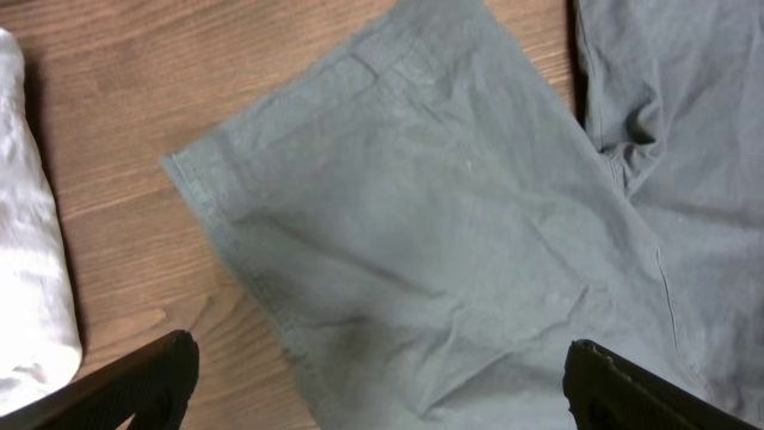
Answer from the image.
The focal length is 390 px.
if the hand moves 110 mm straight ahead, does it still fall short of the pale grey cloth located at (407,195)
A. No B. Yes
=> B. Yes
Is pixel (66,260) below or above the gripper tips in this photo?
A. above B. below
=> A. above
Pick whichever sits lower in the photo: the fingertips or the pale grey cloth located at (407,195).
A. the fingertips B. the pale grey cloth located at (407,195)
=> A. the fingertips
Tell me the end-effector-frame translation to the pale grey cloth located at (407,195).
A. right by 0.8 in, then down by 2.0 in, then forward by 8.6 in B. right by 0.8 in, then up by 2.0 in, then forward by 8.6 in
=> A. right by 0.8 in, then down by 2.0 in, then forward by 8.6 in
